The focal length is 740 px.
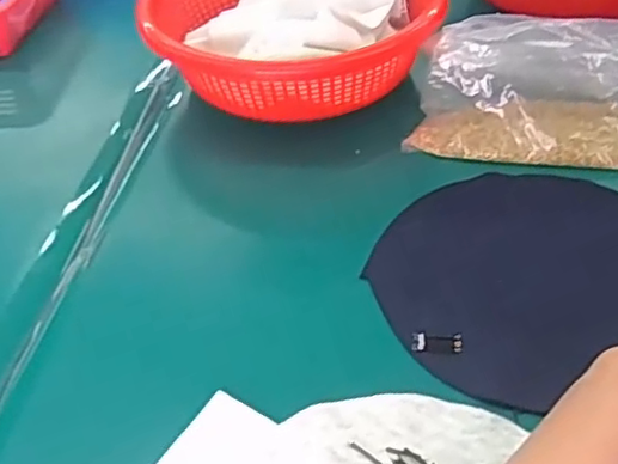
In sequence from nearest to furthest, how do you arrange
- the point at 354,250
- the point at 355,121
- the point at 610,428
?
the point at 610,428
the point at 354,250
the point at 355,121

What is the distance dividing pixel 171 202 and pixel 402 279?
0.599 ft

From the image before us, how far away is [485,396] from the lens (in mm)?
380

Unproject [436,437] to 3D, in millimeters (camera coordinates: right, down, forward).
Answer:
(63, 98, 365)

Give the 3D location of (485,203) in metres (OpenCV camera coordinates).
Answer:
(0.114, -0.018, 0.467)

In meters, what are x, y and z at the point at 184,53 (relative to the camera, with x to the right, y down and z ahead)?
(-0.086, -0.126, 0.527)

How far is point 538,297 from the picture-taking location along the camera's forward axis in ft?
1.342

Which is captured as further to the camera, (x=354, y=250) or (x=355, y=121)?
(x=355, y=121)

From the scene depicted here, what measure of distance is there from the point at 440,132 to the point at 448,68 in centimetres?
4.8

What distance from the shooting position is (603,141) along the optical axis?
492mm

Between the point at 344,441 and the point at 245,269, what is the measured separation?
15.9cm

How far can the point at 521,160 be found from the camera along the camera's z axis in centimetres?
50.3

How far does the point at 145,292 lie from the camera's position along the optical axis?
47.3cm

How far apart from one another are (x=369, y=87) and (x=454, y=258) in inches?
6.17

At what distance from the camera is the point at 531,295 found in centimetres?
41.1

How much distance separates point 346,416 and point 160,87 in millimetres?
345

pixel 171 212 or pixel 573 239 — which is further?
pixel 171 212

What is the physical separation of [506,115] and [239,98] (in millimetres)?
191

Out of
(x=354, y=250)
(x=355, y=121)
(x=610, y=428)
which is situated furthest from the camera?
(x=355, y=121)

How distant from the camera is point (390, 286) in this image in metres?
0.433

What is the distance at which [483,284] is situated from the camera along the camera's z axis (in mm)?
422

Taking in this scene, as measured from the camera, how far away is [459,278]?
0.428 m

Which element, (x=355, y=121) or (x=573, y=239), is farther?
(x=355, y=121)
